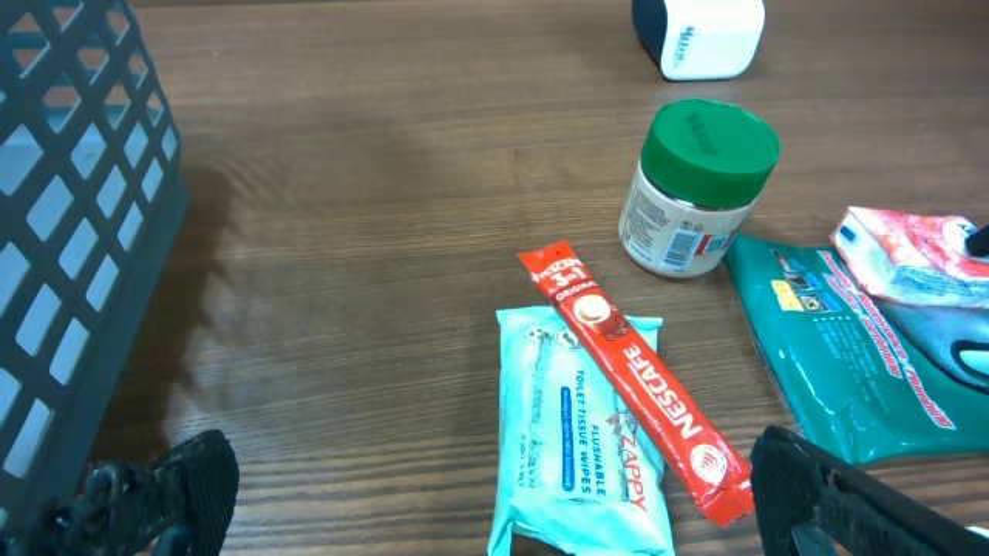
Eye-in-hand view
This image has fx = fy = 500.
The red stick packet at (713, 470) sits 14.1 centimeters from the gripper's fingertips.
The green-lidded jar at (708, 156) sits 20.8 centimeters from the gripper's fingertips.
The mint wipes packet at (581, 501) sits 11.1 centimeters from the gripper's fingertips.
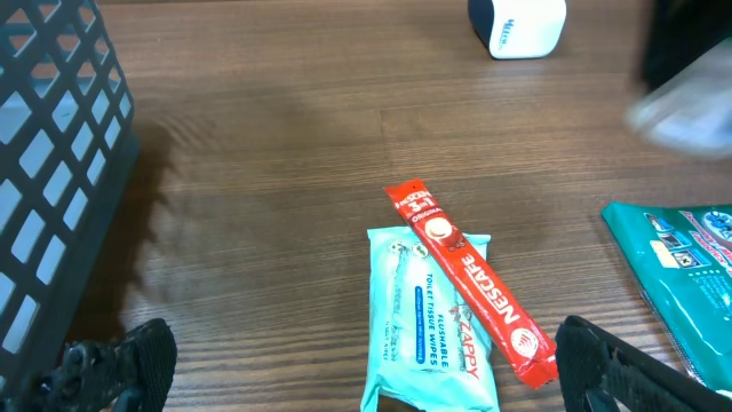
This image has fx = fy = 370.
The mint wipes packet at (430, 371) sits 11.1 centimeters from the gripper's fingertips.
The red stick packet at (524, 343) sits 14.0 centimeters from the gripper's fingertips.
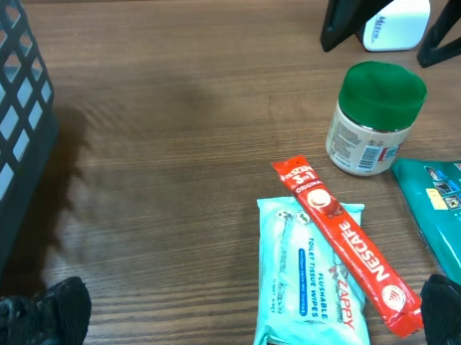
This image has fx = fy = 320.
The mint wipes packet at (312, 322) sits 11.1 centimeters from the gripper's fingertips.
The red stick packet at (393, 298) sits 14.0 centimeters from the gripper's fingertips.
